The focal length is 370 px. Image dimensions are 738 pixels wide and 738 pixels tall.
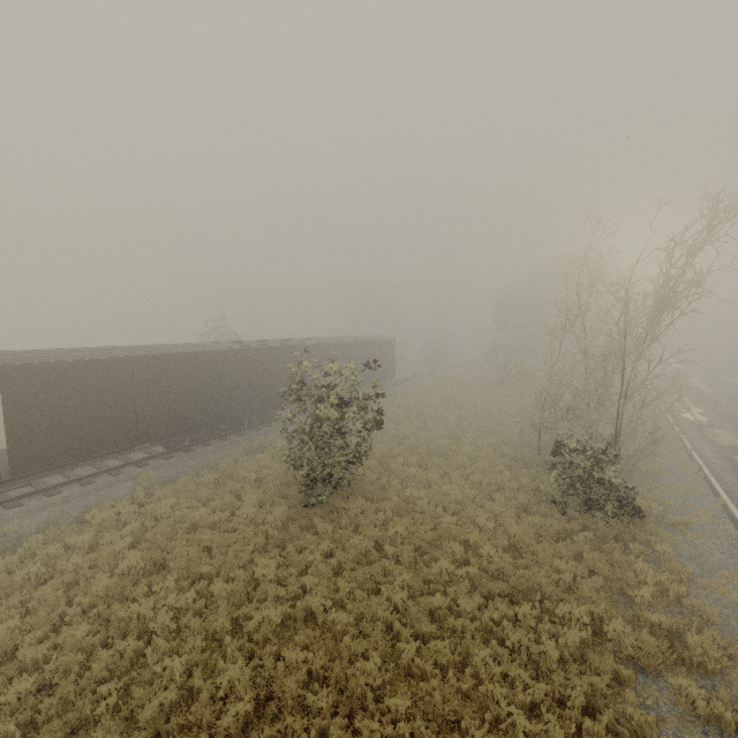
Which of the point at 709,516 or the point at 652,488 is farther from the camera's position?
the point at 652,488

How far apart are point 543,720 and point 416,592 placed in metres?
3.34

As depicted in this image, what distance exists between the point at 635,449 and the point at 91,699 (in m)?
15.3

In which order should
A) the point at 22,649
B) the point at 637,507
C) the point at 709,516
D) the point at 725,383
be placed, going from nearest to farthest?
1. the point at 22,649
2. the point at 637,507
3. the point at 709,516
4. the point at 725,383

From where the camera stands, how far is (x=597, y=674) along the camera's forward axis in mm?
7145

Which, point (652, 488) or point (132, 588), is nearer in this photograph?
point (132, 588)

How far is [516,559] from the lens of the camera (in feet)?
35.7

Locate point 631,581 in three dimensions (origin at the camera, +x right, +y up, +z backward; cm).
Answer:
(644, -523, -906)

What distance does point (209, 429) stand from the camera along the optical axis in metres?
18.6

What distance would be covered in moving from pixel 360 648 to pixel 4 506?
41.5ft

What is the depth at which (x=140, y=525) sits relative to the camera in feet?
36.9

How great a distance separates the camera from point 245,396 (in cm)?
1936

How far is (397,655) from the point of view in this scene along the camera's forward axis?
756cm

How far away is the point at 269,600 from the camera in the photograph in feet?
28.5

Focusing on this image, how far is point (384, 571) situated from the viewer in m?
10.2

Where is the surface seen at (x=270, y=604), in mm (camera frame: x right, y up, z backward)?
(-2317, -5542, -8672)

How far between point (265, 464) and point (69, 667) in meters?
10.3

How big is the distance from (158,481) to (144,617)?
7.54 meters

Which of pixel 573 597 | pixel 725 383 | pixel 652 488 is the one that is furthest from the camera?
pixel 725 383

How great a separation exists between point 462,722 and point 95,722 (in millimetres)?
6292

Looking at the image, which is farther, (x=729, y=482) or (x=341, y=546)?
(x=729, y=482)

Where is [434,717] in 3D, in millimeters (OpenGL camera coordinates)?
(1128, -6037, -6387)
